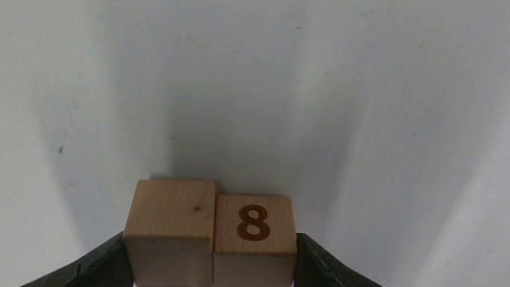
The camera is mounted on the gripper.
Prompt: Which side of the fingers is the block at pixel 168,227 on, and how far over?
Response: 0.6 inches left

